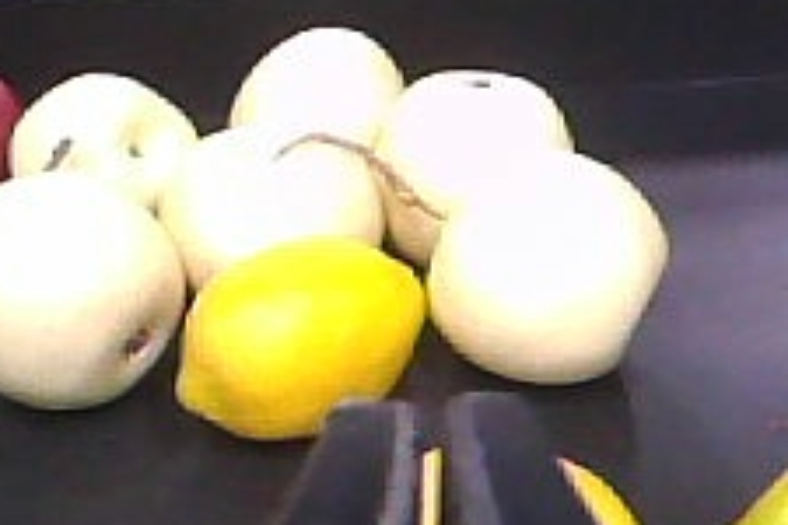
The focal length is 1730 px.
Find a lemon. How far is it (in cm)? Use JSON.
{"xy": [302, 327], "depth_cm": 57.5}
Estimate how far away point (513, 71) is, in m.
0.842
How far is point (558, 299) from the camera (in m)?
0.583
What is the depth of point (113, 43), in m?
0.828
